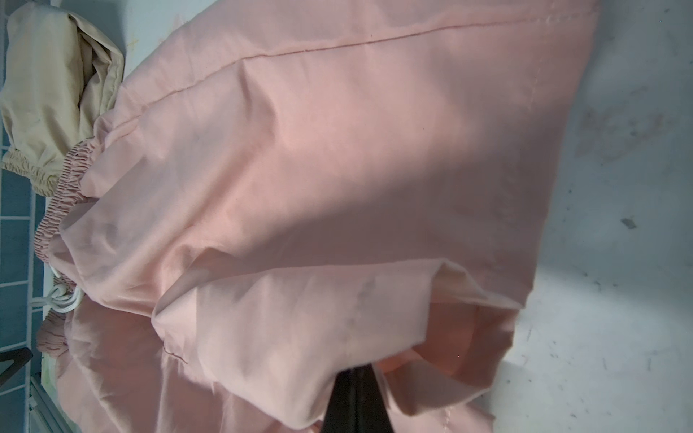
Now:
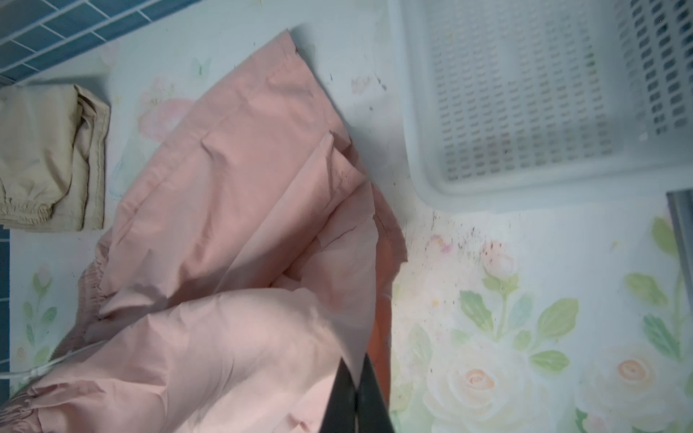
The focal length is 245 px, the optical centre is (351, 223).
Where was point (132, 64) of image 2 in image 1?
out of view
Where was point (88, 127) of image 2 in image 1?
[98, 80]
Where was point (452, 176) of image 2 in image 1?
out of view
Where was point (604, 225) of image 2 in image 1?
out of view
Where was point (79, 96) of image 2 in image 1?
[81, 33]
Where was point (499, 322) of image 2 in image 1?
out of view
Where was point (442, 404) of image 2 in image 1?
out of view
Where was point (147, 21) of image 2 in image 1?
out of view
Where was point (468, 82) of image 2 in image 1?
out of view
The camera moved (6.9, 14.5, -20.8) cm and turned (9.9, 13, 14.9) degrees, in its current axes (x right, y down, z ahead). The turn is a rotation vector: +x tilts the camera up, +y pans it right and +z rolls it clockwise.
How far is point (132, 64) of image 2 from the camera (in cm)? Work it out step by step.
Same point in image 1: out of view, so can't triangulate
Depth by eye ~ 46.2 cm
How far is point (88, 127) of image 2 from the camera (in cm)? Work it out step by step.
Same point in image 1: (98, 80)
Lens distortion: small, but non-square pixels can throw off triangulation
Depth by eye ~ 46.0 cm
